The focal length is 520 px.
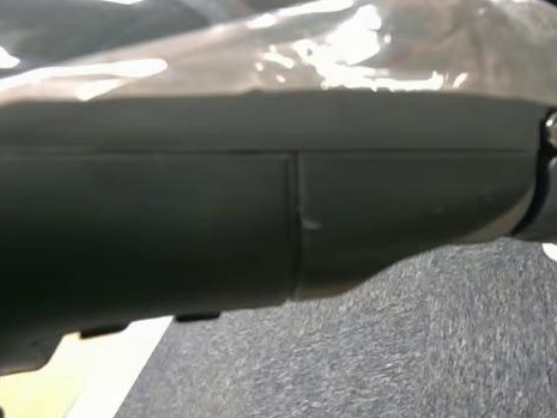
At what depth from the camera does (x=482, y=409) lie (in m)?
0.687

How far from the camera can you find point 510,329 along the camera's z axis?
2.398 ft

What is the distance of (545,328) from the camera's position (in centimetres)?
69.1

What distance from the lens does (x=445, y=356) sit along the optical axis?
30.82 inches

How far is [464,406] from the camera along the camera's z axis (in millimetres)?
707

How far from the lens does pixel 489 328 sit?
0.757 metres

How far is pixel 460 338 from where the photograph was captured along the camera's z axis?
2.574ft
